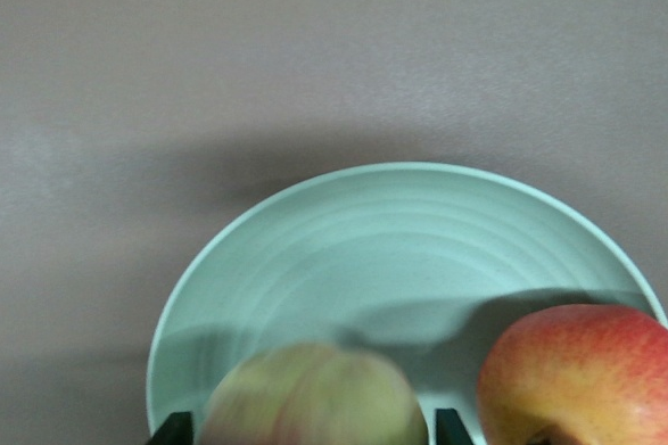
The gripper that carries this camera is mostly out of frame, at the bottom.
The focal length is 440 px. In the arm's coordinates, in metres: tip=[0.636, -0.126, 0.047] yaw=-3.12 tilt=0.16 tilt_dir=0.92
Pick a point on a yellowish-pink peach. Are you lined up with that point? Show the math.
Yellowish-pink peach: pixel (313, 444)
Going straight down, the gripper lands at: (330, 364)
Gap right in the picture ≈ 0.008 m (measured in the arm's xy plane; from this camera angle, the point appears left of the landing spot)
Gap up in the picture ≈ 0.025 m (measured in the arm's xy plane; from this camera angle, the point appears below the landing spot)
Picture right, in the arm's axes = (cos(yaw), sin(yaw)) = (cos(-3.12), sin(-3.12)) = (-1.000, -0.022)
Picture up, in the arm's axes = (-sin(yaw), cos(yaw)) = (0.022, -1.000)
Move = gap right · picture right + gap up · picture up = 0.008 · (-1.000, -0.022) + 0.025 · (0.022, -1.000) = (-0.007, -0.025) m
Target = tip + move = (0.636, -0.126) + (-0.007, -0.025) = (0.629, -0.151) m
Length of the move = √((-0.007)² + (-0.025)²) = 0.026 m
Lined up (within 0.02 m)? 0.026 ≥ 0.02, so no
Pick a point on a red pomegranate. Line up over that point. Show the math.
Red pomegranate: pixel (603, 387)
Going straight down, the gripper lands at: (330, 364)
Gap right in the picture ≈ 0.090 m
Gap up in the picture ≈ 0.031 m (measured in the arm's xy plane; from this camera angle, the point appears below the landing spot)
Picture right, in the arm's axes = (cos(yaw), sin(yaw)) = (cos(-3.12), sin(-3.12)) = (-1.000, -0.022)
Picture up, in the arm's axes = (-sin(yaw), cos(yaw)) = (0.022, -1.000)
Move = gap right · picture right + gap up · picture up = 0.090 · (-1.000, -0.022) + 0.031 · (0.022, -1.000) = (-0.089, -0.033) m
Target = tip + move = (0.636, -0.126) + (-0.089, -0.033) = (0.547, -0.159) m
Length of the move = √((-0.089)² + (-0.033)²) = 0.095 m
Lined up to begin with (within 0.02 m)? 0.095 ≥ 0.02, so no
